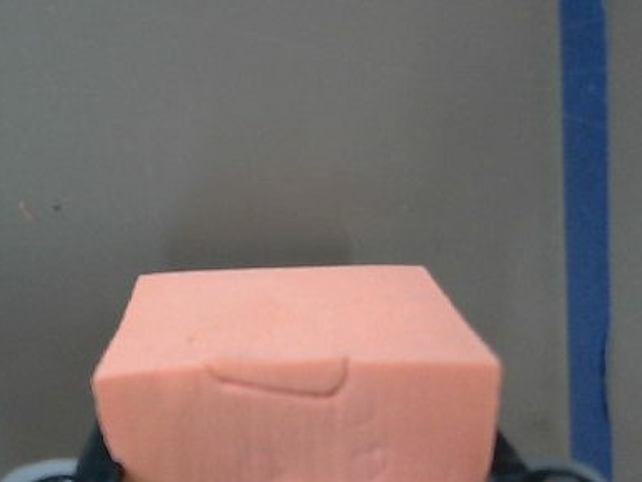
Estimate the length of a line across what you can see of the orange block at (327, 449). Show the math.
True size ≈ 5.5 cm
Edge pixels: (110, 449), (491, 449)
Apparent size = 491 − 110 = 381 px
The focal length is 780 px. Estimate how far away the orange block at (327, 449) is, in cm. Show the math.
Distance from the camera = focal length × true size ÷ apparent size = 780 × 5.5 ÷ 381 = 11.3 cm
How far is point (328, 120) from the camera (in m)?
0.174
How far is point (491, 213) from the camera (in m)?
0.176
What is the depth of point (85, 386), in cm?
19.1
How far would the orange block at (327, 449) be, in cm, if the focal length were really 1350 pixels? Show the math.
Distance from the camera = focal length × true size ÷ apparent size = 1350 × 5.5 ÷ 381 = 19.5 cm
